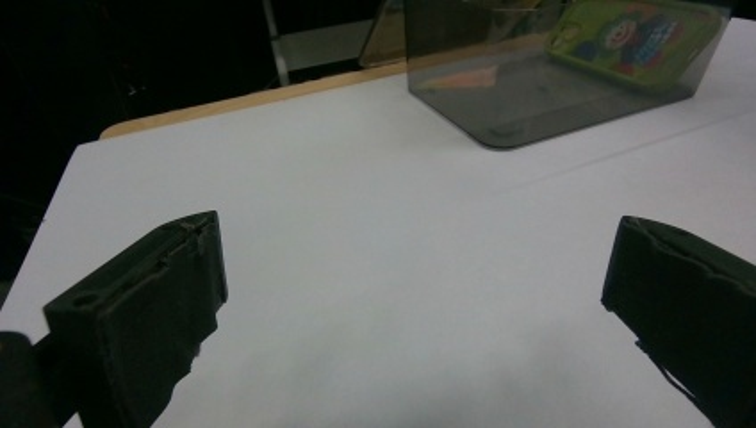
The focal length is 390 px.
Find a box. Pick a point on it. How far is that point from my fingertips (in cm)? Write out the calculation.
Where the fingertips would meet: at (411, 240), depth ≈ 11.4 cm
Box: at (532, 68), depth ≈ 25.9 cm
Ahead = object depth − fingertip depth = 25.9 − 11.4 = 14.5 cm
Right of the fingertips ≈ 9.4 cm
Down from the fingertips ≈ -10.5 cm
Total distance = √(ahead² + right² + down²) = √(14.5² + 9.4² + (-10.5)²) = 20.2 cm
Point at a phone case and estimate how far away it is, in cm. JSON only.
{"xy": [633, 41], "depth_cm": 28.0}
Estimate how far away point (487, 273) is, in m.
0.20
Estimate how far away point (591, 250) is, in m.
0.21
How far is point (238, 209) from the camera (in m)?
0.27
